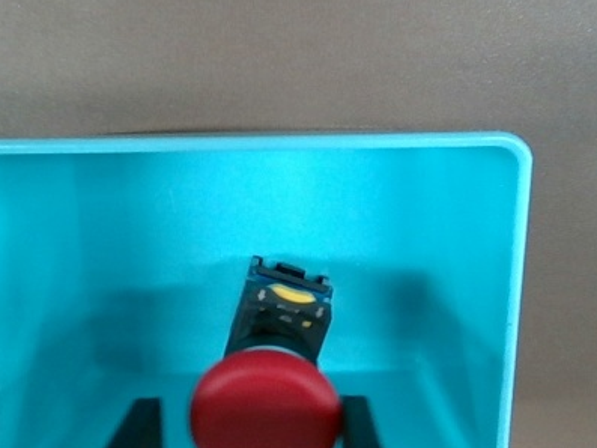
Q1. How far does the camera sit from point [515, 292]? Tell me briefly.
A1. The distance from the camera to point [515, 292] is 148 mm.

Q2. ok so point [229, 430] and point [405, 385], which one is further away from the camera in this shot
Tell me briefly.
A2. Between point [229, 430] and point [405, 385], the one lying at greater depth is point [405, 385].

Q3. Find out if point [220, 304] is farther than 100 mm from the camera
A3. Yes

